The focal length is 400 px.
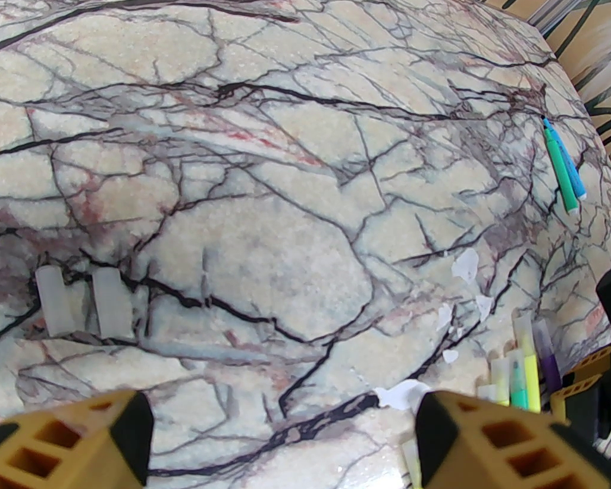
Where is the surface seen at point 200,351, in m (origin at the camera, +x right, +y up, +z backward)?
(-0.056, -0.058, -0.204)

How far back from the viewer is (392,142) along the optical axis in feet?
1.00

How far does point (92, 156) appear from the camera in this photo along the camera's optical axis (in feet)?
0.69

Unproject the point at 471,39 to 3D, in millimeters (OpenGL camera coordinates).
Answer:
(222, 262, -433)

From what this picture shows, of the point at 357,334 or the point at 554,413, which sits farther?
the point at 554,413

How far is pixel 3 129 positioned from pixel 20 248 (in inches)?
3.29

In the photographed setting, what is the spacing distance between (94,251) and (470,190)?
0.30 m

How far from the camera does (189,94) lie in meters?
0.25

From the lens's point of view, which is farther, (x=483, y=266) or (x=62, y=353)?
(x=483, y=266)

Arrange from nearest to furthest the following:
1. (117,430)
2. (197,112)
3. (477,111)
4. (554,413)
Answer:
1. (117,430)
2. (197,112)
3. (554,413)
4. (477,111)

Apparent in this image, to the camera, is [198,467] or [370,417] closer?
[198,467]

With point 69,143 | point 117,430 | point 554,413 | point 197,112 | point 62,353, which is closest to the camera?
point 117,430

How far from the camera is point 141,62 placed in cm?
24.2

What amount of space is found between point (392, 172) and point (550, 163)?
0.884 feet

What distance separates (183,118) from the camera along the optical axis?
242 mm

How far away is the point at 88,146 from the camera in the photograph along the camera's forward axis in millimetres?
211

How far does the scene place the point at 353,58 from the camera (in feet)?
1.06

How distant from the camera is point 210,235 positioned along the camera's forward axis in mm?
226

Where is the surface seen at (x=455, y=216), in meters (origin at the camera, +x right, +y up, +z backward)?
(0.123, 0.021, -0.309)

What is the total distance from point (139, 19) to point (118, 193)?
0.15 metres

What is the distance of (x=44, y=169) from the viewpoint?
19.5 cm

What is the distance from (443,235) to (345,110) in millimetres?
123

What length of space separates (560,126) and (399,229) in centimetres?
39.0
